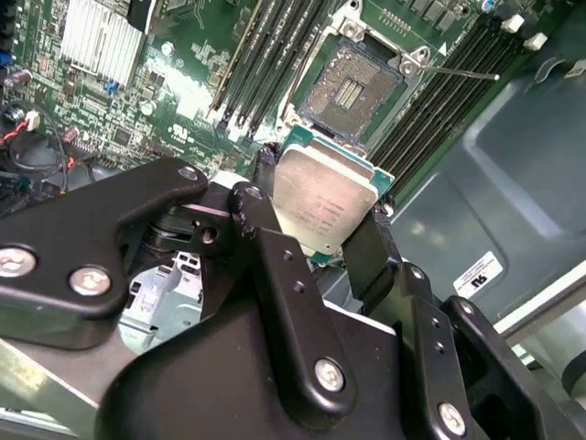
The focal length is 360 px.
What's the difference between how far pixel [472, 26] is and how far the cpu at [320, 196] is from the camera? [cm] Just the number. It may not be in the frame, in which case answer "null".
8
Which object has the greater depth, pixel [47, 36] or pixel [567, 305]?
pixel [47, 36]
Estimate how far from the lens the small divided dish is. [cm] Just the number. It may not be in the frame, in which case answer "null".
null
